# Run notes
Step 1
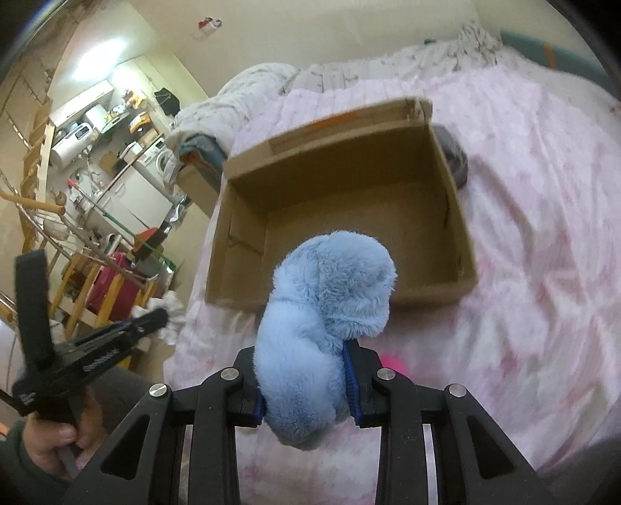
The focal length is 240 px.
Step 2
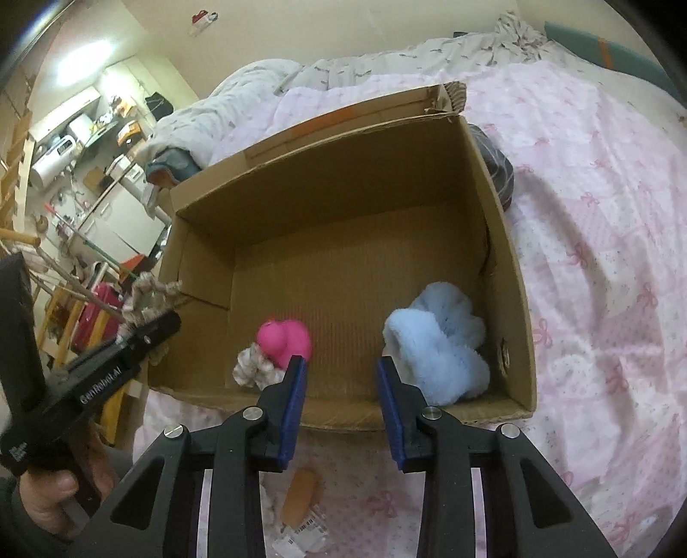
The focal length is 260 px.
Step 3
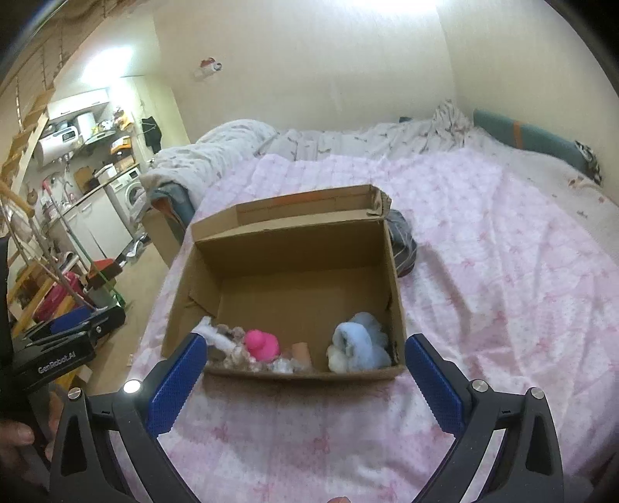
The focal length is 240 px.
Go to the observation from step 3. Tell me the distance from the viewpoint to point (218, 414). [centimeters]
approximately 25.5 cm

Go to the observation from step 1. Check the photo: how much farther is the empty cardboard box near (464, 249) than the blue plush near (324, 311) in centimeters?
approximately 7.7 cm

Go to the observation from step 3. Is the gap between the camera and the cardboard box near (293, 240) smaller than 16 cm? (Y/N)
N

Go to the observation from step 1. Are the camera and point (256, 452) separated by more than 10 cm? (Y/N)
Y

